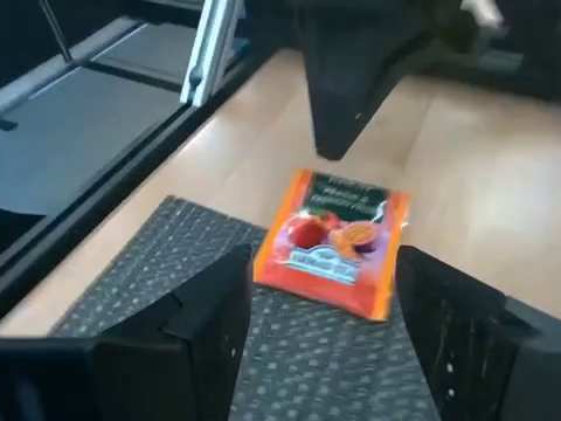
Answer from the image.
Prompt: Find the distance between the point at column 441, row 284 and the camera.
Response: About 0.083 m from the camera.

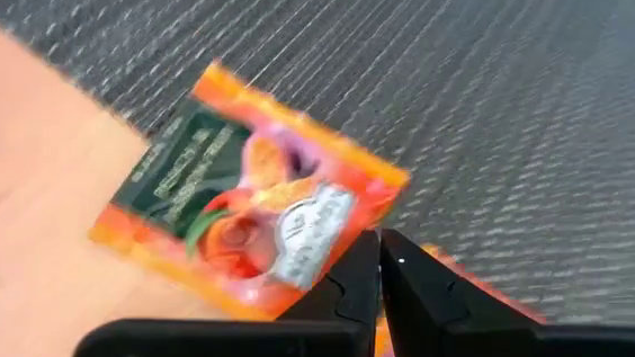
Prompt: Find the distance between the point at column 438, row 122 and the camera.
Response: About 0.143 m from the camera.

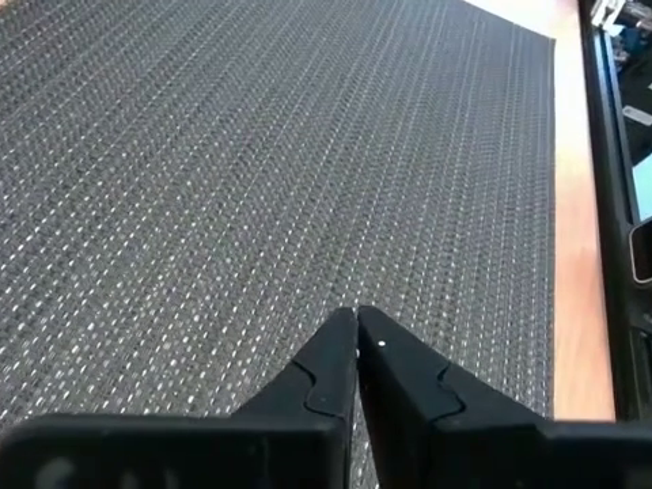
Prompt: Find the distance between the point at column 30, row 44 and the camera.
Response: About 0.238 m from the camera.

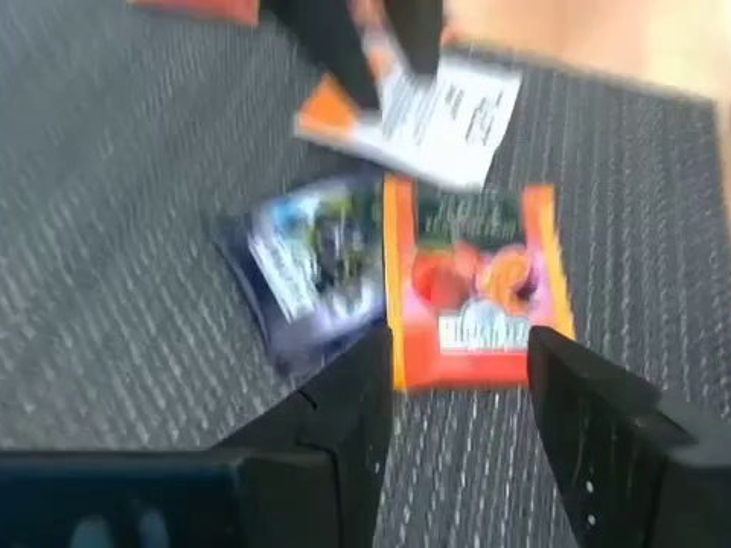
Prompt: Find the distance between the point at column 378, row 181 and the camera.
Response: About 0.194 m from the camera.

